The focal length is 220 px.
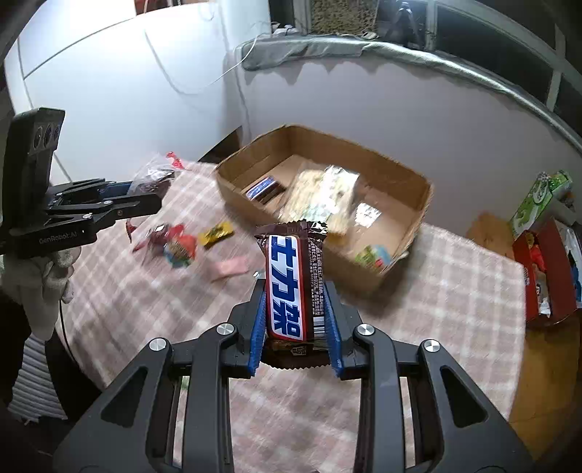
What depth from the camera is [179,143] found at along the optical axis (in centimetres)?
57.4

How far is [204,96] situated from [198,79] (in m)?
0.067

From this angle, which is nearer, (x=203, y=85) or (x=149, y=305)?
(x=149, y=305)

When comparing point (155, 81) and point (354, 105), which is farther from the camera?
point (354, 105)

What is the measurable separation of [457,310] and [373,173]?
0.728 ft

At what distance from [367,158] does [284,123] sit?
522mm

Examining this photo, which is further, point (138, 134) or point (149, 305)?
point (138, 134)

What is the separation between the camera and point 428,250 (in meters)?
0.254

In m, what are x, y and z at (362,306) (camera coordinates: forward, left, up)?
(0.222, -0.075, -0.082)

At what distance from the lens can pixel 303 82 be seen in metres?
0.580

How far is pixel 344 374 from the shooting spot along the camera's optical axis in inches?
2.50

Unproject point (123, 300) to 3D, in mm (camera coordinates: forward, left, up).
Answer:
(237, 237, -99)

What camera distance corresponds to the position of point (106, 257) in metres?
0.285

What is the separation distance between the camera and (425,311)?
0.207 meters

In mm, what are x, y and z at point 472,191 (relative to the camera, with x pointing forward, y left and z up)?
(563, -603, 127)

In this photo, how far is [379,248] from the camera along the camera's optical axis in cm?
23.6

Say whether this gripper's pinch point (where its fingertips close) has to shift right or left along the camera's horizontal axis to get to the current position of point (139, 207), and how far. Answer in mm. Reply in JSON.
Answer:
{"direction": "left", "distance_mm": 124}

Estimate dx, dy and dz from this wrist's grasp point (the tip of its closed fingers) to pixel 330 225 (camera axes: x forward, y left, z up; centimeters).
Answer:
(11.6, -4.2, 4.1)

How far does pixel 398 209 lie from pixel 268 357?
273mm

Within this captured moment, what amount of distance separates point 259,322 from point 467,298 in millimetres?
264

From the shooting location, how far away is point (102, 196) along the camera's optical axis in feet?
0.520

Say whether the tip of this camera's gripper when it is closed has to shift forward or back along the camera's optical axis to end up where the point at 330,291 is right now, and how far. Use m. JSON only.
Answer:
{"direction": "back", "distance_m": 0.027}

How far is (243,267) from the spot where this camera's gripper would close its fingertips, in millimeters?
148

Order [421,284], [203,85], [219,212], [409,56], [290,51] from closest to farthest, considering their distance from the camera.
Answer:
[421,284] < [219,212] < [409,56] < [290,51] < [203,85]

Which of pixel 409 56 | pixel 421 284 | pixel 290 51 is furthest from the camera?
pixel 290 51

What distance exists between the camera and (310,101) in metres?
0.625

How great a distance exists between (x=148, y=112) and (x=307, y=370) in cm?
63.5
